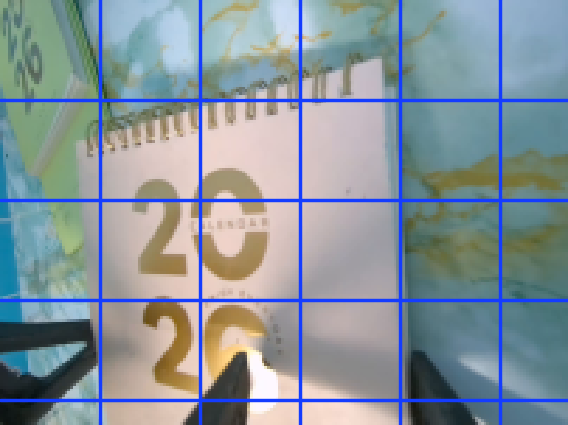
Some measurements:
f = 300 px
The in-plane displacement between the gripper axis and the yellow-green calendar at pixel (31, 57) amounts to 222 millimeters left and 76 millimeters up.
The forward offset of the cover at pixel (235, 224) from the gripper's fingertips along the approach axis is 28 millimeters.
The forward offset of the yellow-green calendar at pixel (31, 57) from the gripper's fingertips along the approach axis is 185 millimeters.
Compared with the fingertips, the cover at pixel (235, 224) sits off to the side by 30 millimeters left.
